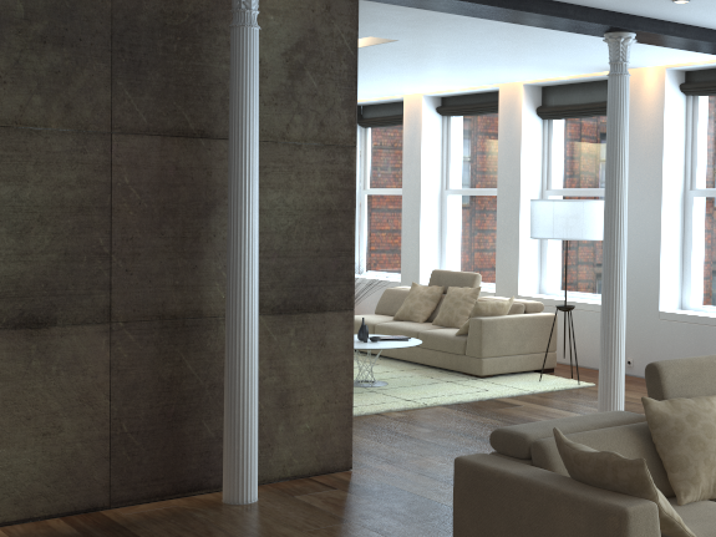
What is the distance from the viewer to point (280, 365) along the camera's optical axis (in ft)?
21.6

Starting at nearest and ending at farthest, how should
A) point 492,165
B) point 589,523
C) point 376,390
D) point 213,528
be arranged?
point 589,523 < point 213,528 < point 376,390 < point 492,165

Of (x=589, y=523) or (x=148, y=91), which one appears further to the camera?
(x=148, y=91)

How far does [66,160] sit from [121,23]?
786mm

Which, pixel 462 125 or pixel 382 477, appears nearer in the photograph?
pixel 382 477

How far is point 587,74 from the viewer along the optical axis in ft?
36.6

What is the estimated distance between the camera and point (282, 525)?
576 centimetres

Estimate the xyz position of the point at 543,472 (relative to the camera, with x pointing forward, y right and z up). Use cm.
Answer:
(440, 75, -82)

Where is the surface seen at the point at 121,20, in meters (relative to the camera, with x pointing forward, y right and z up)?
(5.95, -1.24, 1.31)

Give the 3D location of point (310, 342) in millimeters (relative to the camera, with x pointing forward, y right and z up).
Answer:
(6703, -280, -441)

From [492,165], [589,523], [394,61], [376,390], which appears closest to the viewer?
[589,523]

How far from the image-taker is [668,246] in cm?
1044

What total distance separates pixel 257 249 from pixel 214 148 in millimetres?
634

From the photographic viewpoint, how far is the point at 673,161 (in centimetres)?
1042

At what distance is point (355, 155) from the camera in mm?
6800

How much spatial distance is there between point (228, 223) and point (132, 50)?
3.43 feet

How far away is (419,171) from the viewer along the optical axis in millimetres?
13621

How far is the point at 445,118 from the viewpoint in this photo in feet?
44.9

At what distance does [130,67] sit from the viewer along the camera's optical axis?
5.99 metres

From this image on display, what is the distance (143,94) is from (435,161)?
313 inches

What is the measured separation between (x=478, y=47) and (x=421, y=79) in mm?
2477

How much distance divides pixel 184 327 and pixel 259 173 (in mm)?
974

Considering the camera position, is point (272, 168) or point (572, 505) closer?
point (572, 505)
